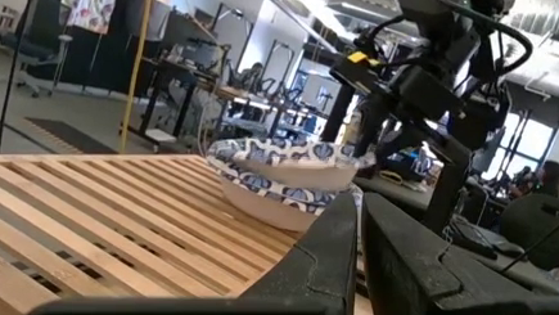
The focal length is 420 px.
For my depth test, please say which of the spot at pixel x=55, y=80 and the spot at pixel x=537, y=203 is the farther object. The spot at pixel x=55, y=80
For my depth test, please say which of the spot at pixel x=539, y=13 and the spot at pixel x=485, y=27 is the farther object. The spot at pixel x=539, y=13
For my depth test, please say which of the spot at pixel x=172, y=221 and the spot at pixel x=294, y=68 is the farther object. The spot at pixel x=294, y=68
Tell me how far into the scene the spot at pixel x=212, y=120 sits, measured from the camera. 4.55 m
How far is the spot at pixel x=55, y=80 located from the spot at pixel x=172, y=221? 5.27 m
